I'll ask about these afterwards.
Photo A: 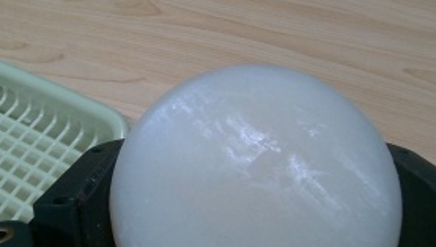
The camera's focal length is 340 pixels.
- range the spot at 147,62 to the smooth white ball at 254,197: 19 centimeters.
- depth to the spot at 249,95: 8 centimeters.
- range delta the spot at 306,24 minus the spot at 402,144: 6 centimeters.
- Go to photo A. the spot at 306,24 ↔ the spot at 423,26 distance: 8 centimeters.
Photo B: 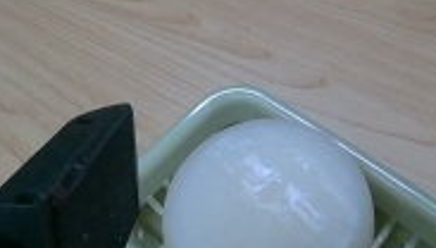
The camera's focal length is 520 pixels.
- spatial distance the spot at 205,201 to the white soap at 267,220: 2 centimeters.
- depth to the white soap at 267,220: 15 centimeters.
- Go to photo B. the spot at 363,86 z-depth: 24 centimeters.
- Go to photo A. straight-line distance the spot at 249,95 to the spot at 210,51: 17 centimeters.
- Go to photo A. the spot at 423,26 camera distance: 24 centimeters.
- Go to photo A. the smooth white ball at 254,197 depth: 7 centimeters.
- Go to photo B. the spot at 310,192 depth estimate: 15 centimeters.
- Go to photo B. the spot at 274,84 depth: 25 centimeters.
